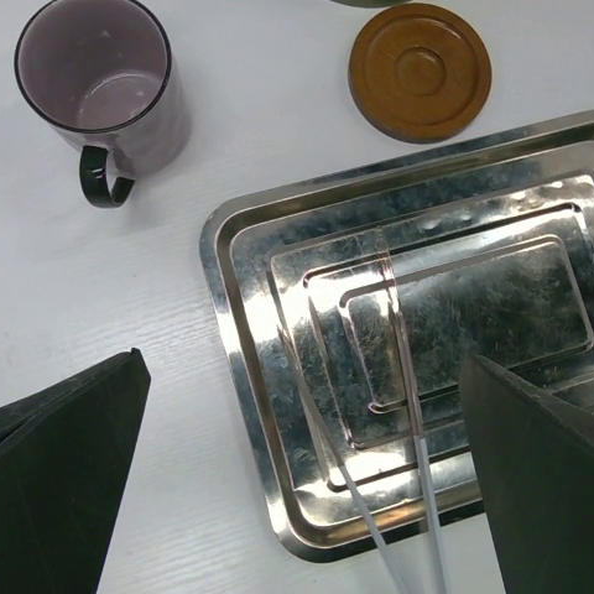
<question>Which edge of the image, right or left, is the gripper closer to than the mauve mug is?
[1] right
[2] left</question>
<answer>1</answer>
<question>Quick one, camera's view: which side of the mauve mug is closer to the gripper, right or left?
[1] right
[2] left</question>
<answer>1</answer>
